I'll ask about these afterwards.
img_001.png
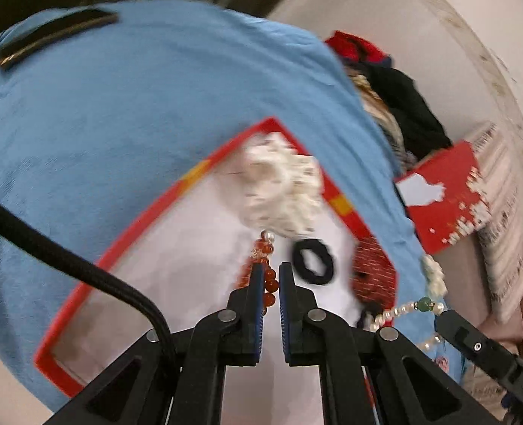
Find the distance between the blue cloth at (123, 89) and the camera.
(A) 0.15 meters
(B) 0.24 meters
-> A
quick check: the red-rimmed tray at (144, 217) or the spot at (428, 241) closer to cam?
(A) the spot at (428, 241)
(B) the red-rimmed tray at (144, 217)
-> B
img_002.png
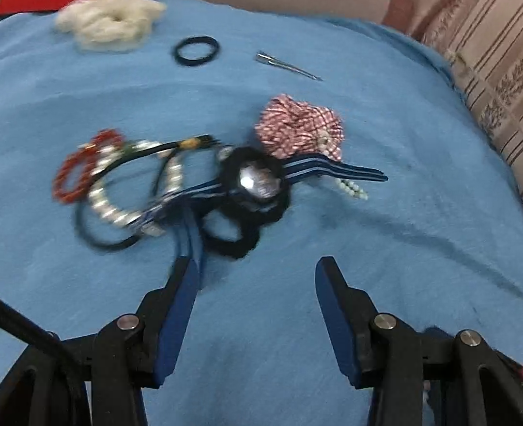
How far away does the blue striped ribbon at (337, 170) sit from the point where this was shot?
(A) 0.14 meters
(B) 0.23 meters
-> B
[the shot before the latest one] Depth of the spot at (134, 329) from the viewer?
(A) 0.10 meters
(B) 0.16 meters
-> A
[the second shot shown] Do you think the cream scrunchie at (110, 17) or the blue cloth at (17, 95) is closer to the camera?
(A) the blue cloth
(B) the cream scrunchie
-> A
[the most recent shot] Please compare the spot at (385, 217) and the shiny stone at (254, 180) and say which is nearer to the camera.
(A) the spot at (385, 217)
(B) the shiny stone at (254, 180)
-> B
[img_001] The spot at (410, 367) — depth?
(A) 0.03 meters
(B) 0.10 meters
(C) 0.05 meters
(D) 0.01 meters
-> C
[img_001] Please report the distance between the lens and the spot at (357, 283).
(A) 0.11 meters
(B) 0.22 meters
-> B
